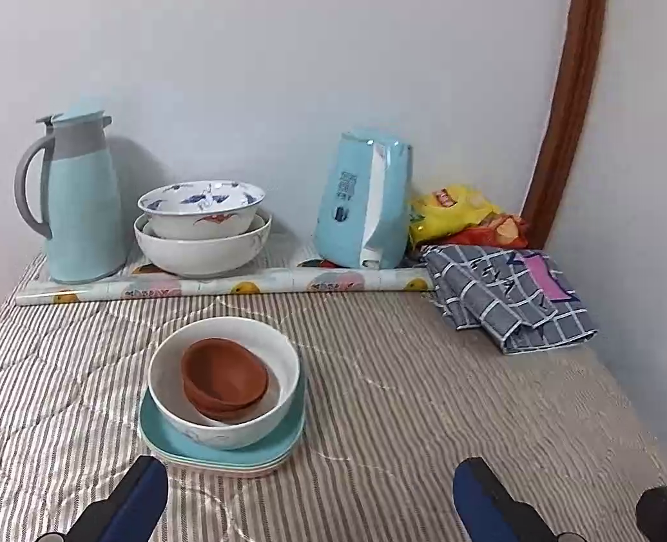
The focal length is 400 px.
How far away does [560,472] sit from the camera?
329 millimetres

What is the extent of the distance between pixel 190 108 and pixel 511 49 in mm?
593

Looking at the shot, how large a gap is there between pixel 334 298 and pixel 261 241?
124 millimetres

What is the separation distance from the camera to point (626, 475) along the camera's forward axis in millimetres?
330

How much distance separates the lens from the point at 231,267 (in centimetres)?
50.5

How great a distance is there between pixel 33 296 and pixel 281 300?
34.8 cm

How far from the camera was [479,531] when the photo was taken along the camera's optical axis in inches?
3.21

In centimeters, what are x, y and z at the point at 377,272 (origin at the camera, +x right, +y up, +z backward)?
(6.2, -0.1, -55.7)

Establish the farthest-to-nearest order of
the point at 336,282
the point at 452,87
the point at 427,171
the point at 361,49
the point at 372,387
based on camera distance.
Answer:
the point at 427,171 → the point at 452,87 → the point at 361,49 → the point at 336,282 → the point at 372,387

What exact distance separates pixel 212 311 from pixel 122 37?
1.487 ft

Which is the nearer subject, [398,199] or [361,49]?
[398,199]

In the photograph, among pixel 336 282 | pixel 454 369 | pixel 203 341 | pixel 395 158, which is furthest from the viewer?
pixel 336 282

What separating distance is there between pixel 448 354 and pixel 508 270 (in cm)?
19.8

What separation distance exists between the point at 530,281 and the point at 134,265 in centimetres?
60.9

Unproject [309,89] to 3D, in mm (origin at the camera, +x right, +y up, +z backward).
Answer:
(-35, 298, -595)

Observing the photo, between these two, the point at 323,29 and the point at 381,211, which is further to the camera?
the point at 323,29

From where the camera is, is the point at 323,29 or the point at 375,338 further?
the point at 323,29

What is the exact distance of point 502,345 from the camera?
461 millimetres

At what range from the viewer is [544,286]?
0.58m

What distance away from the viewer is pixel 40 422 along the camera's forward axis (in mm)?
284

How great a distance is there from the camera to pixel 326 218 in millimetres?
593

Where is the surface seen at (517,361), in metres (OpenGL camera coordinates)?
(0.250, -0.111, -0.482)

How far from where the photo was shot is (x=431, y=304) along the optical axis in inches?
22.17
